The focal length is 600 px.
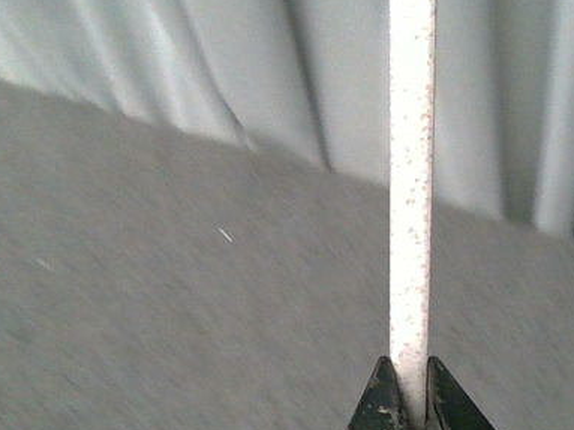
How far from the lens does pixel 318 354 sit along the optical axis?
1.185ft

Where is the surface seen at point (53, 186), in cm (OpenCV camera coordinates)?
(-20.6, -2.5, 55.0)

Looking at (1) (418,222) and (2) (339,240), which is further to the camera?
(2) (339,240)

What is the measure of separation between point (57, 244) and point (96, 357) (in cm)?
13.0

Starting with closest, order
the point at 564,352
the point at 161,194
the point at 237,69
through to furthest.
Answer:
the point at 564,352 → the point at 237,69 → the point at 161,194

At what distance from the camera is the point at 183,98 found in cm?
56.3

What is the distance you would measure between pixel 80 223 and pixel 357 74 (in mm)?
254

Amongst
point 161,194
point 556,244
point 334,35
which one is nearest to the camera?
point 556,244

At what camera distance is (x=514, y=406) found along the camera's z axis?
0.309 m

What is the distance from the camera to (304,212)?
18.25 inches

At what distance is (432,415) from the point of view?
81 millimetres

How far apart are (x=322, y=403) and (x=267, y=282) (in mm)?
107

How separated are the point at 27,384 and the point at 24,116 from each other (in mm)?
362

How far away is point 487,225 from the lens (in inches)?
16.34

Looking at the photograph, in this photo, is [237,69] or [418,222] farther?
[237,69]

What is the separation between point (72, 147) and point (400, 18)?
22.14 inches

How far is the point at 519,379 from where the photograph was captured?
0.321 metres

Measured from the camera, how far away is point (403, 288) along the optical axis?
0.088 metres

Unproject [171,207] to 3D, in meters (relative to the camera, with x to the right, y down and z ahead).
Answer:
(-0.093, -0.006, 0.499)

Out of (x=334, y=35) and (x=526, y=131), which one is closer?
(x=526, y=131)

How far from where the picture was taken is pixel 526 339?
0.340m

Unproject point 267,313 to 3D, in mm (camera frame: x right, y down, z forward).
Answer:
(-12, 65, 393)

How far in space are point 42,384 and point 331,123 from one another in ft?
0.917
